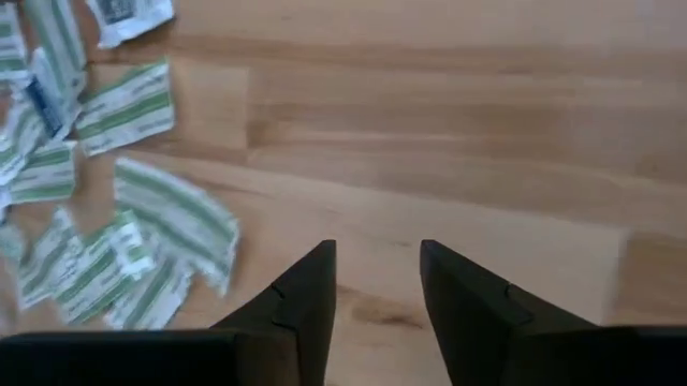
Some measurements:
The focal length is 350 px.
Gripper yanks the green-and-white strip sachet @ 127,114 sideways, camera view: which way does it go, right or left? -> right
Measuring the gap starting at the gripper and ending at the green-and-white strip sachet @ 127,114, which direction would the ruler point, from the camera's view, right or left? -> left
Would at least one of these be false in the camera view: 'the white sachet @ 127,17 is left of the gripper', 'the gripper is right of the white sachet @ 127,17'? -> no
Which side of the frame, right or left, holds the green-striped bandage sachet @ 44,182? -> left
